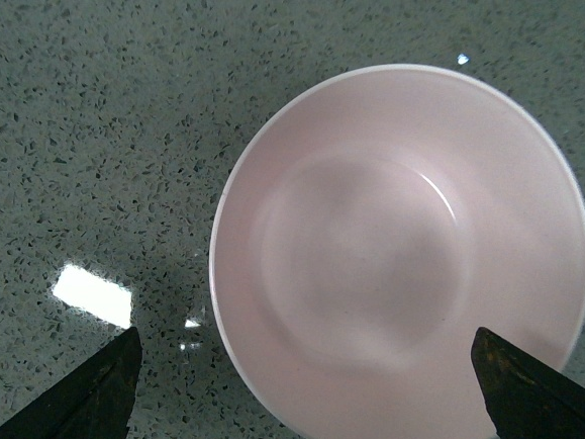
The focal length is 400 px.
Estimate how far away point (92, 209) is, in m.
0.153
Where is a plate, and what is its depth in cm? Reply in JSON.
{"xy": [401, 212], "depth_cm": 16.3}
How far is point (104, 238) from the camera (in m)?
0.153
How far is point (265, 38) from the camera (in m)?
0.161
